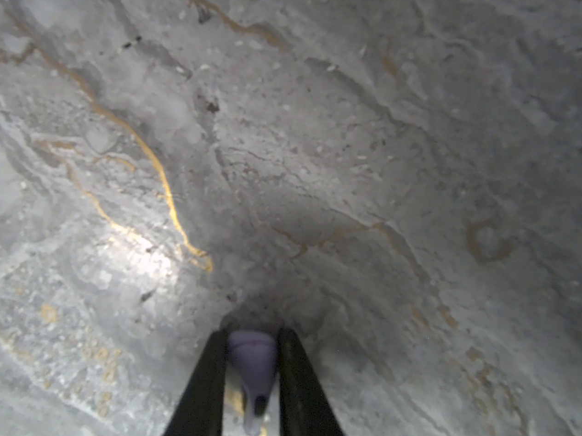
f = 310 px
Question: How far is the loose earbud seen at 253,364 from my fingertips, in centimeters? Leave out the unit.
Answer: 0.6

